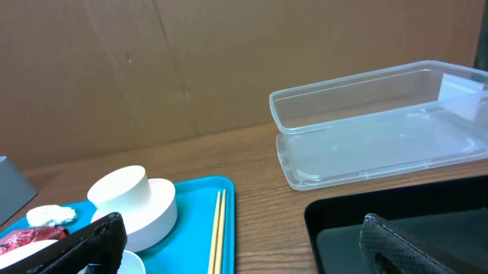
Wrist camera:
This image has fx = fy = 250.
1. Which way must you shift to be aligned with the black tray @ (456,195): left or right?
right
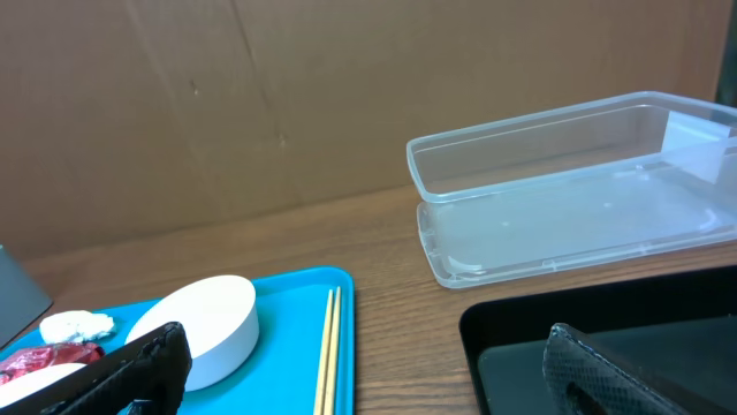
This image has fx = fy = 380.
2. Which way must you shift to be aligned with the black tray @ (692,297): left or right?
right
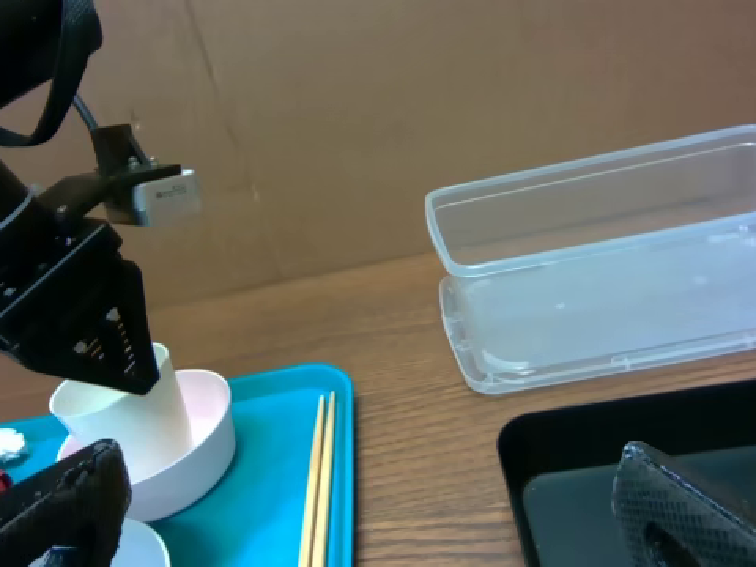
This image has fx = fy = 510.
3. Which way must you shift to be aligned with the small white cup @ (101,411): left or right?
left
